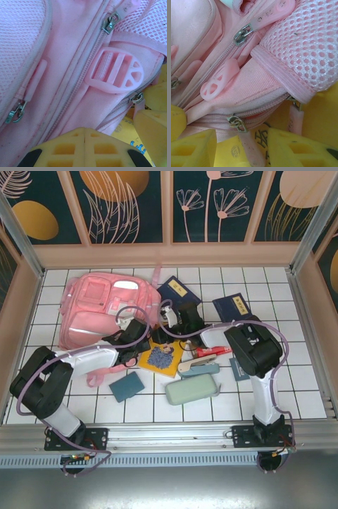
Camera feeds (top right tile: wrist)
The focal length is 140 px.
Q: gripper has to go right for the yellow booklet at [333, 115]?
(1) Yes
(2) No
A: 1
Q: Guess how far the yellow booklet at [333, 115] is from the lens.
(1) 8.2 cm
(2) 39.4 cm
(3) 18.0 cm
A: 1
